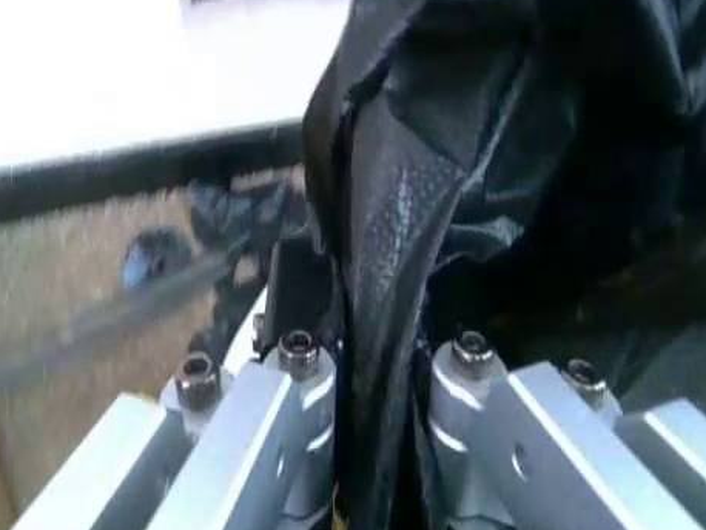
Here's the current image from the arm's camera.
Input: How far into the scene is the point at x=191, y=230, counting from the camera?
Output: roughly 456 millimeters
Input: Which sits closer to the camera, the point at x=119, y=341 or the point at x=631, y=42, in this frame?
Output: the point at x=631, y=42
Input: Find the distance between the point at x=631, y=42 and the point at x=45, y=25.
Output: roughly 311 millimeters
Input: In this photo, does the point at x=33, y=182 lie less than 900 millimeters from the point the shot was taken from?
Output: yes
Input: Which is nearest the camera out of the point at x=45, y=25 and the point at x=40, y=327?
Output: the point at x=45, y=25
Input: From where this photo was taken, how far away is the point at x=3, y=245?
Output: roughly 395 millimeters
